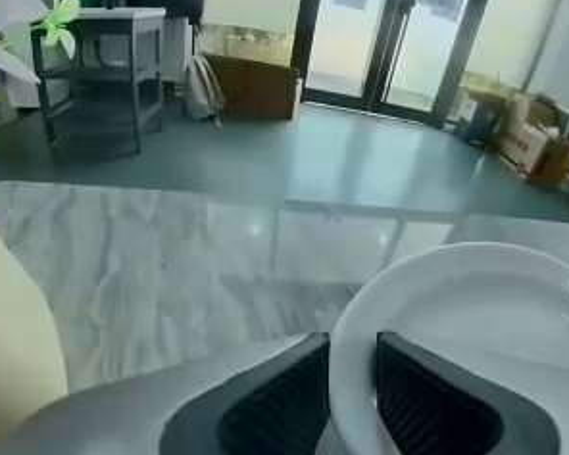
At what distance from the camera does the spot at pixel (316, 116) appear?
The depth is 2384 millimeters.
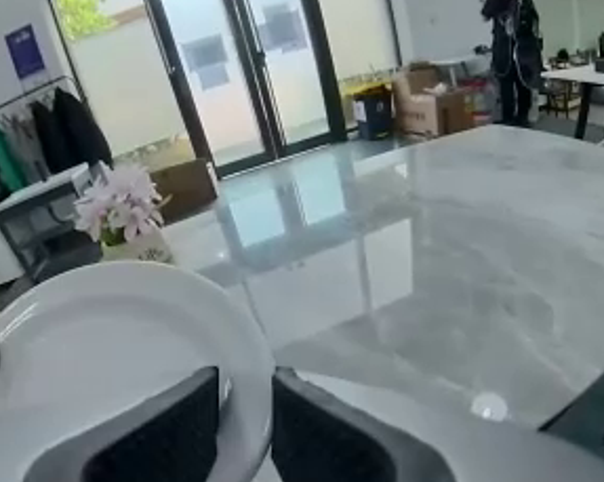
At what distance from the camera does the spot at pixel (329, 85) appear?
The depth is 3209 millimeters.
